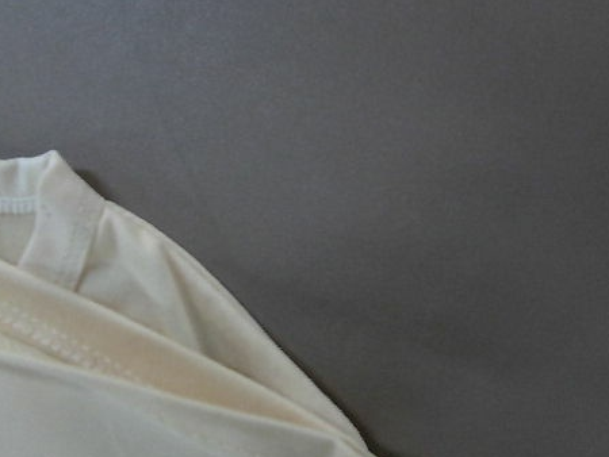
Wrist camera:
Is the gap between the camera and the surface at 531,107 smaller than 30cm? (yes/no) Yes.
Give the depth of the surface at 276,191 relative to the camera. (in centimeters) About 17.2cm.
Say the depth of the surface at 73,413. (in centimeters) About 17.8cm.
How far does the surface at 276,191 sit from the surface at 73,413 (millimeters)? About 85mm.
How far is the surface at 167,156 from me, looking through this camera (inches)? About 7.0in.
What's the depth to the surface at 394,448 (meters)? About 0.163m.
